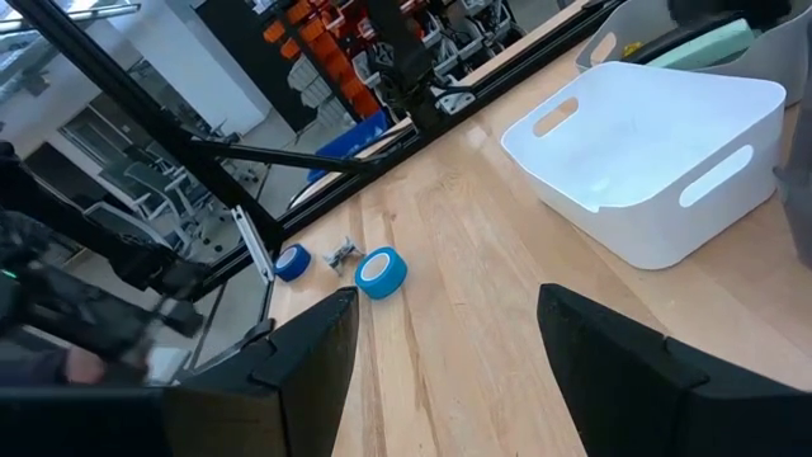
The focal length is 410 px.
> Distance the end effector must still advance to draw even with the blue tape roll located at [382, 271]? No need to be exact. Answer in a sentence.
In the pointing direction, the distance still to close between the jaws and the blue tape roll located at [382, 271] is 34 centimetres.
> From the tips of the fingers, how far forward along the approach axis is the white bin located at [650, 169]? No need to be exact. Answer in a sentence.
For the fingertips to be even with the white bin located at [650, 169], the arm must advance 29 centimetres.
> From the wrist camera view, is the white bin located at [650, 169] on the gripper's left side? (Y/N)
N
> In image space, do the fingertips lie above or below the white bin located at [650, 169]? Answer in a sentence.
In the picture, the fingertips are below the white bin located at [650, 169].
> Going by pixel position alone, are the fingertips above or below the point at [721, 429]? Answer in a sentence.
In the image, the fingertips are above the point at [721, 429].
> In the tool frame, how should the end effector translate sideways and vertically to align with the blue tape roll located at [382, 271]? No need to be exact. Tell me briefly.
Move 4 centimetres to the left and 16 centimetres down.
